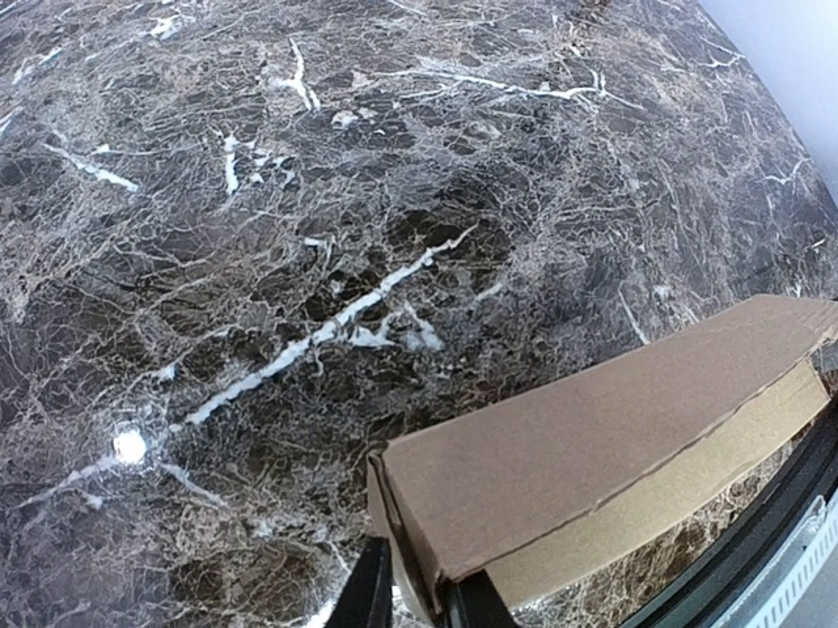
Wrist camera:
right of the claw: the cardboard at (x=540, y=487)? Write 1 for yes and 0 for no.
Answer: 1
